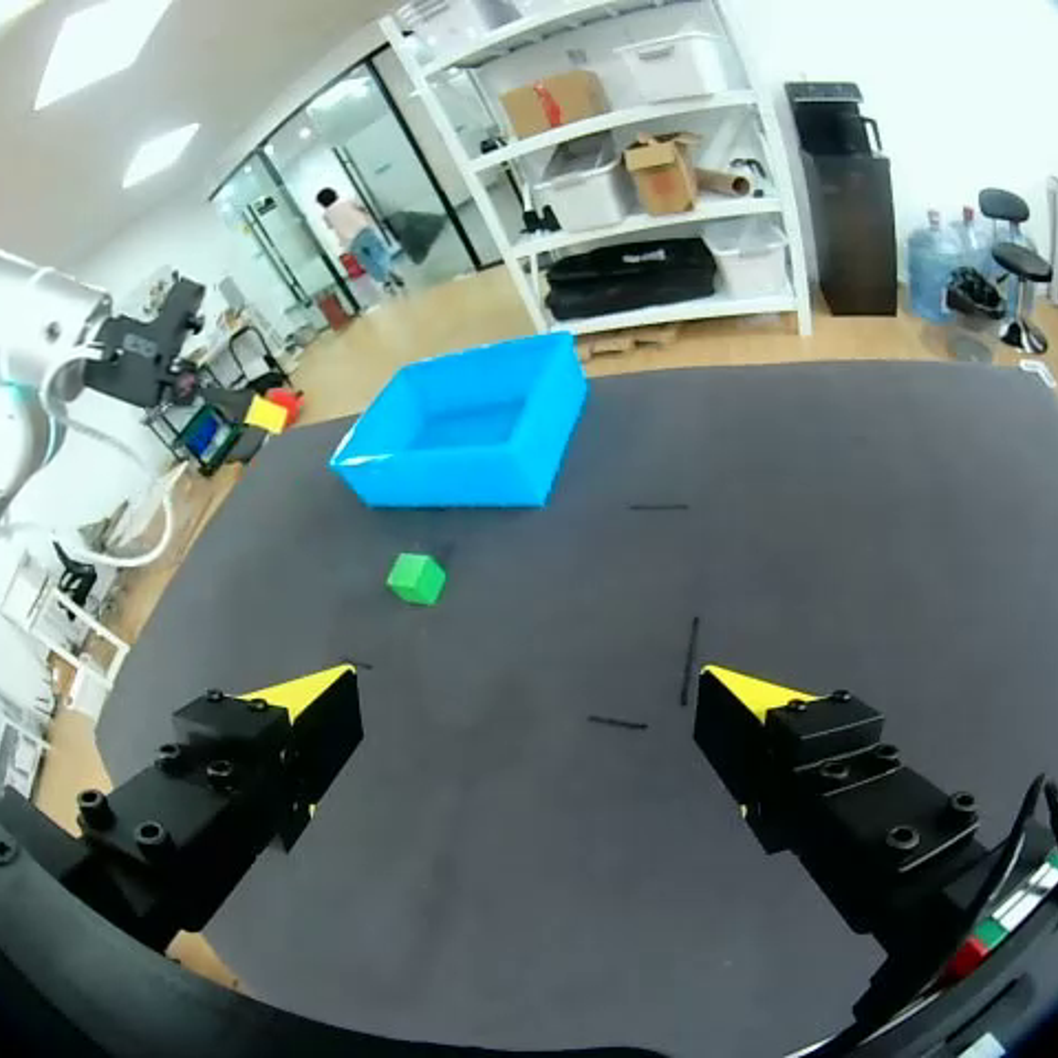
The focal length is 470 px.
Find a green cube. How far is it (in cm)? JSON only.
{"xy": [417, 578], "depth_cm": 35.4}
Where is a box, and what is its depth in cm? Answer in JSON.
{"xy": [441, 483], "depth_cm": 40.6}
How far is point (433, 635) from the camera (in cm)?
34.9
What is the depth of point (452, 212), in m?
3.07
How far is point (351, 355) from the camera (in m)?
3.21
